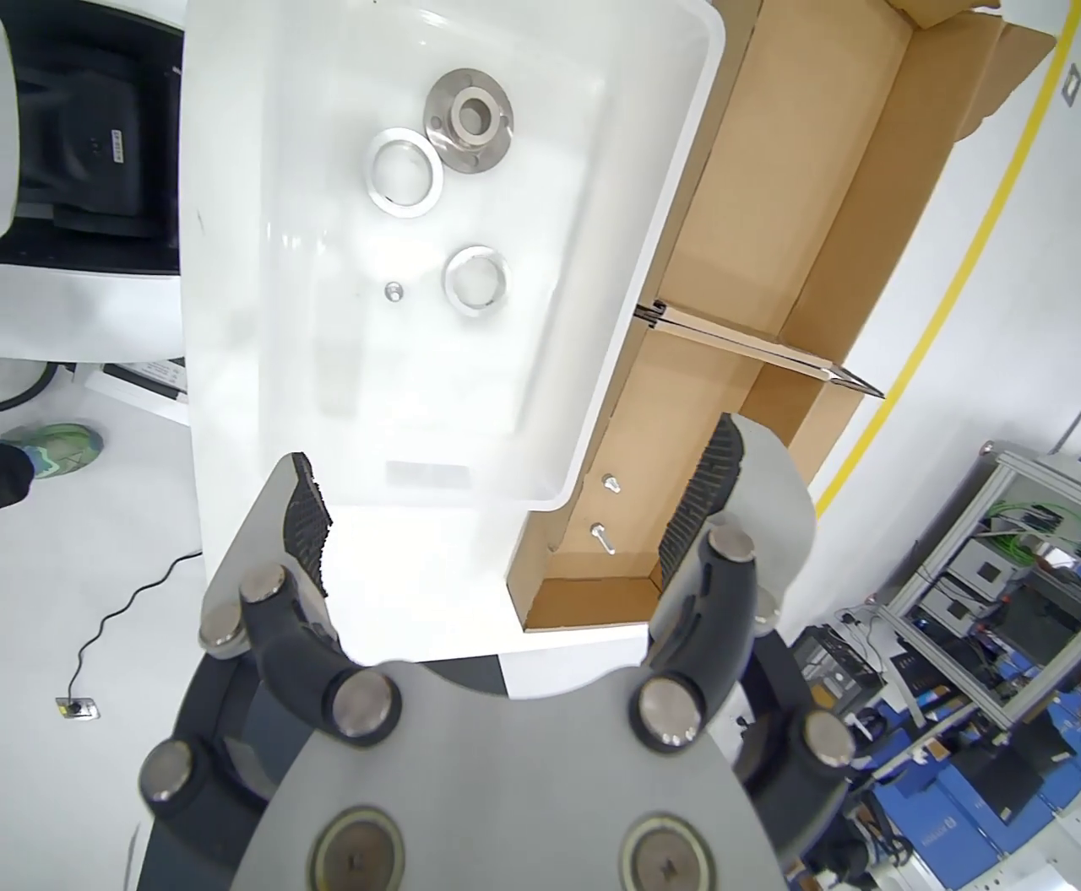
The distance between the lens and the flange is 0.24 m.
Measured across, the flange comes to 0.05 m.
